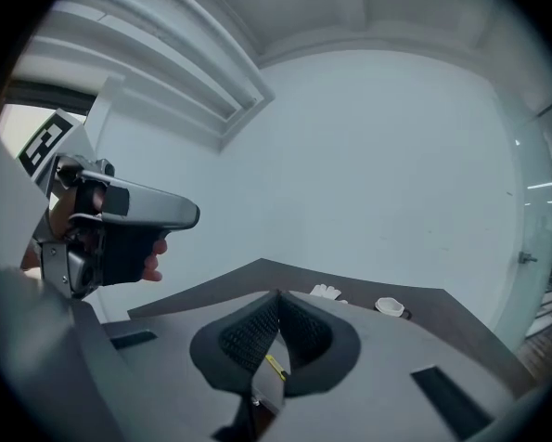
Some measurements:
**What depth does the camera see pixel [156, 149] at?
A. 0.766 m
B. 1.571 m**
A.

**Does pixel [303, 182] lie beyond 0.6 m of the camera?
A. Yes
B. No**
A.

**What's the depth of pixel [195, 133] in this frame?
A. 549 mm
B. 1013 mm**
B.

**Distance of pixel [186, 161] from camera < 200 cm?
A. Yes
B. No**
A.

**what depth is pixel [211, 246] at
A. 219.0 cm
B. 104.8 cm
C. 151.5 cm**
B.

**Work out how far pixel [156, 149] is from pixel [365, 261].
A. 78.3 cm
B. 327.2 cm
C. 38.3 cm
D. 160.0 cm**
D.

